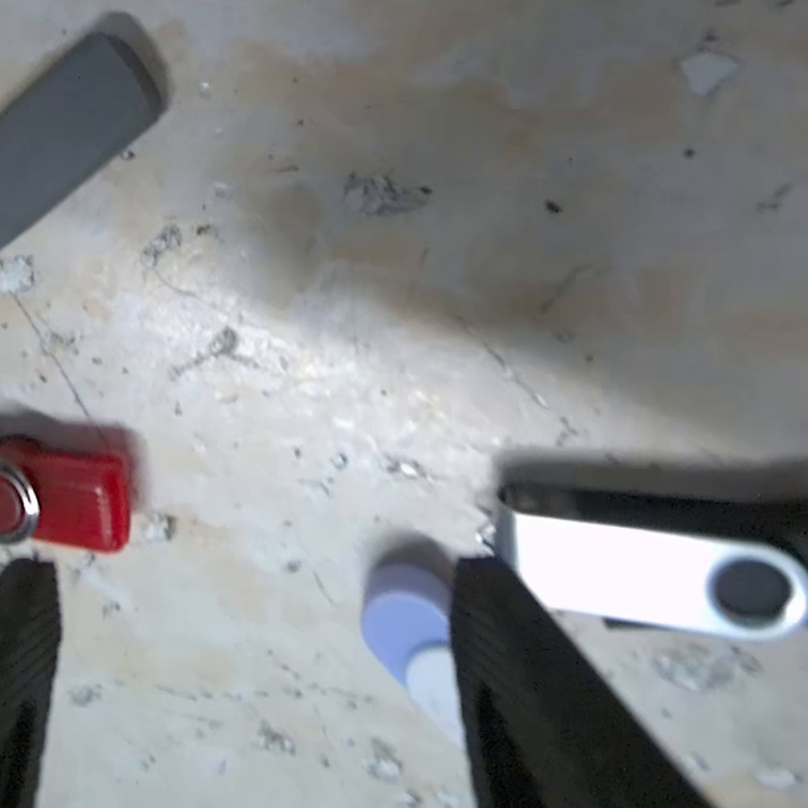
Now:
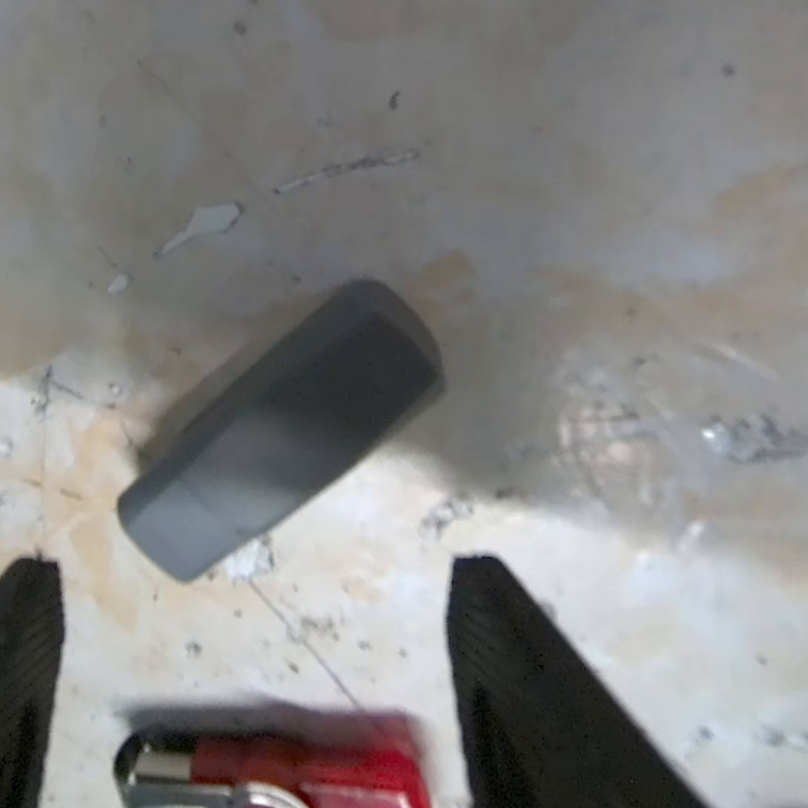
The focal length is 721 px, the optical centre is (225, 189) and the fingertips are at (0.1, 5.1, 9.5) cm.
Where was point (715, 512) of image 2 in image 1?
[351, 257]
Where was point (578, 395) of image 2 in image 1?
[257, 148]
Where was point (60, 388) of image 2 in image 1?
out of view
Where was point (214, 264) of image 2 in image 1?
[7, 16]
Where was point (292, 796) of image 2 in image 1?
[19, 470]
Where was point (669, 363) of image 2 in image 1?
[320, 126]
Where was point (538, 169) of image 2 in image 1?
out of view
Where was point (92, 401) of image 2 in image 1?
out of view
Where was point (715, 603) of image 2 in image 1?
[351, 339]
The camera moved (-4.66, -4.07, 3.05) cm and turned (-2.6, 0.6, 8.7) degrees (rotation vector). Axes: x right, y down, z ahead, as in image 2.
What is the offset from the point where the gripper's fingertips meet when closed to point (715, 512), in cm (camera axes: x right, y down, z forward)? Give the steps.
Same point in image 1: (351, 257)
Lens distortion: small
Without the rotation = (351, 257) rotated by (2.6, -0.6, -8.7) degrees = (349, 205)
Shift in x = 349 - 715 = -366 px
Pixels from centre = 349 - 225 = 124 px
Depth = (focal length × move right - pixels from centre × move ahead) / shift = (721 × (-4.66) - 124 × 3.05) / (-366) = (-3359.86 - 378.2) / (-366) = -3738.06 / (-366) = 10.2 cm
Right of the camera ≈ 6.9 cm
Down from the camera ≈ 4.3 cm
Offset = (right, down, depth) - fingertips = (6.9, 4.3, 10.2) - (0.1, 5.1, 9.5) = (6.8, -0.8, 0.7) cm
Would the fingertips close on that exact spot? no
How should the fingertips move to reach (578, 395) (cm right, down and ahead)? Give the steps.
Same point in image 1: (257, 148)
Lens distortion: small
Without the rotation = (257, 148) rotated by (2.6, -0.6, -8.7) degrees = (240, 111)
Shift in x = 240 - 578 = -338 px
Pixels from centre = 240 - 225 = 15 px
Depth = (focal length × move right - pixels from centre × move ahead) / shift = (721 × (-4.66) - 15 × 3.05) / (-338) = (-3359.86 - 45.75) / (-338) = -3405.61 / (-338) = 10.1 cm
Right of the camera ≈ 4.9 cm
Down from the camera ≈ 2.7 cm
Offset = (right, down, depth) - fingertips = (4.9, 2.7, 10.1) - (0.1, 5.1, 9.5) = (4.8, -2.4, 0.6) cm
Would the fingertips close on that exact spot? no
